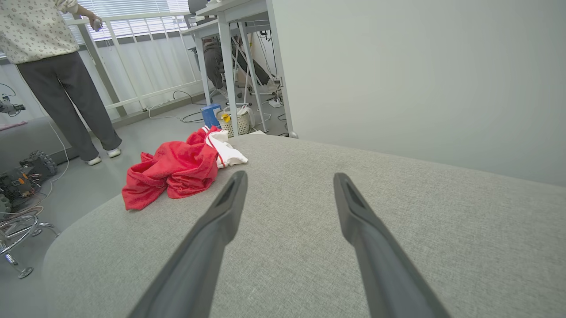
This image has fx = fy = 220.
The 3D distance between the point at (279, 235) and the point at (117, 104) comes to 271 cm.
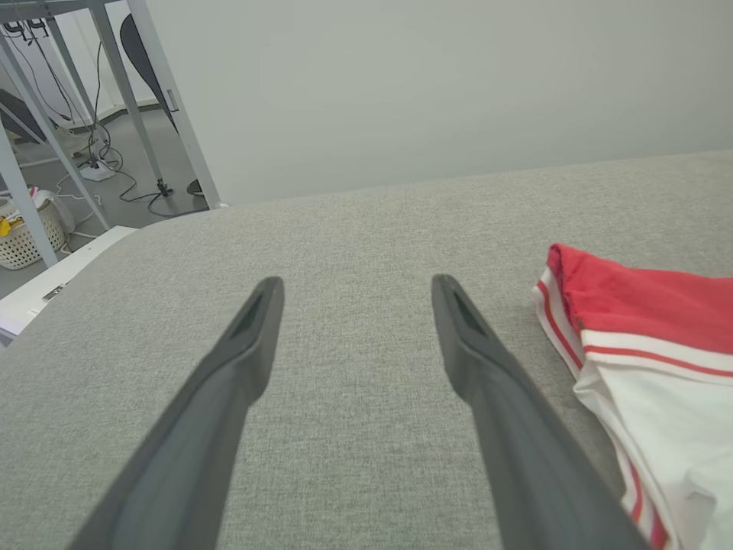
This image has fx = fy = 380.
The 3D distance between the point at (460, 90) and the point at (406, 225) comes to 32 cm.
